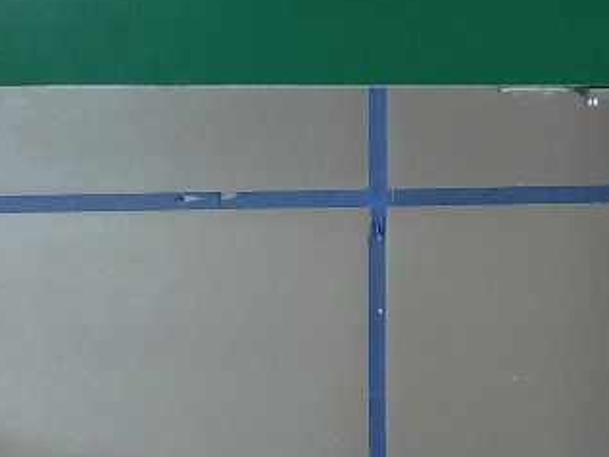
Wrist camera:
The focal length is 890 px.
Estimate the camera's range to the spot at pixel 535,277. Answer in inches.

About 20.0 inches.

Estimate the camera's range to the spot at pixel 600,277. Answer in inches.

About 19.9 inches.

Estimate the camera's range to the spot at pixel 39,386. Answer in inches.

About 21.6 inches.

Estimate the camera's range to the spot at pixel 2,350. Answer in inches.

About 21.4 inches.

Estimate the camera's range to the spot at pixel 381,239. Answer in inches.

About 19.9 inches.

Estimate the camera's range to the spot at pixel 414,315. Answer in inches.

About 20.5 inches.

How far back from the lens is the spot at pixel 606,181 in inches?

About 19.2 inches.

